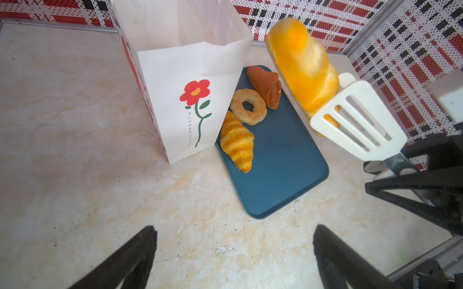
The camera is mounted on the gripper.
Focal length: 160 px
(1) how much sideways and how much vertical for the gripper to target the nearby paper bag near x=175, y=75
Solution: Pointing the fingers straight at the nearby paper bag near x=175, y=75 calls for a shift of 5.5 cm left and 7.2 cm up.
(2) Would a 15 cm advance of the TCP along its approach vector fall short of the nearby paper bag near x=175, y=75? Reply YES or NO.
Solution: NO
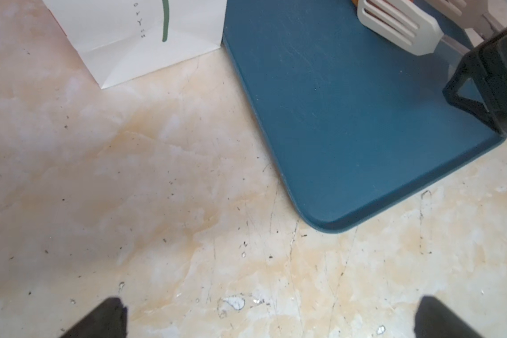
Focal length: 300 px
(3) Would a 30 cm advance of the TCP along its approach vector fall short of the blue tray near x=345, y=103? Reply YES or NO.
Solution: NO
